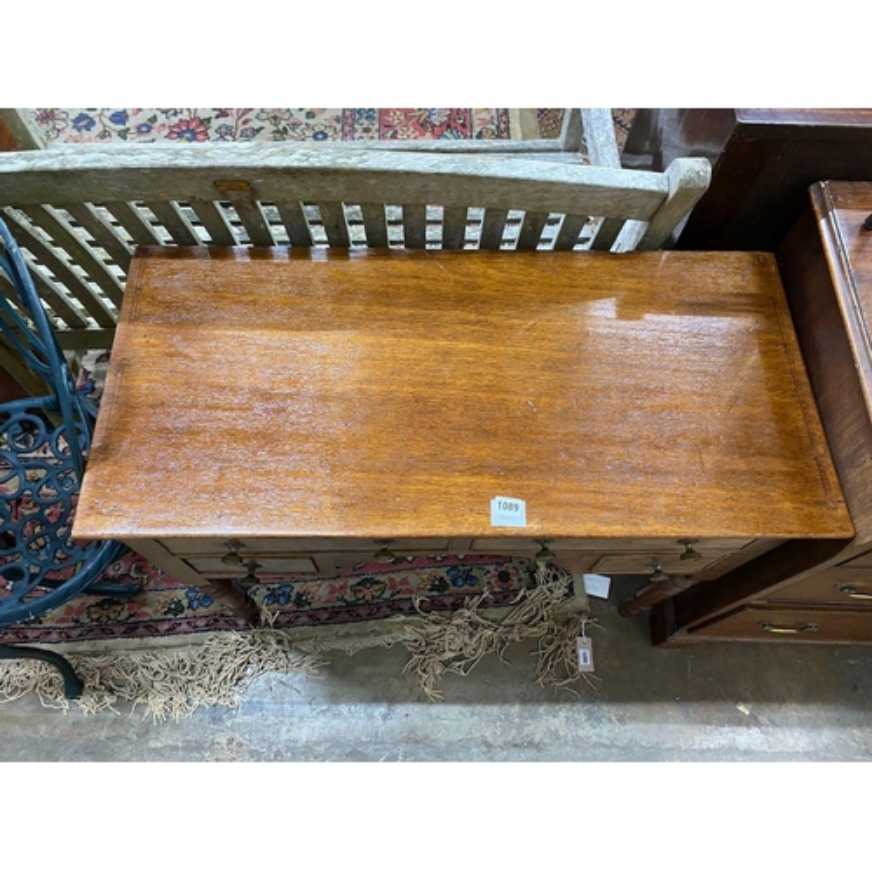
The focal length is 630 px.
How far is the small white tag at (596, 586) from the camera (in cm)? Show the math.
Edge pixels: (583, 585), (610, 585)
Actual span ~ 6.9 cm
Apparent span = 610 - 583 = 27 px
Depth = focal length * actual span / apparent span = 630 * 6.9 / 27 = 161.0 cm
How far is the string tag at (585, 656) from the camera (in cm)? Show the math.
Edge pixels: (583, 636), (586, 672)
Actual span ~ 9.0 cm
Apparent span = sqrt((586 - 583)**2 + (672 - 636)**2) = 36 px
Depth = focal length * actual span / apparent span = 630 * 9.0 / 36 = 157.5 cm
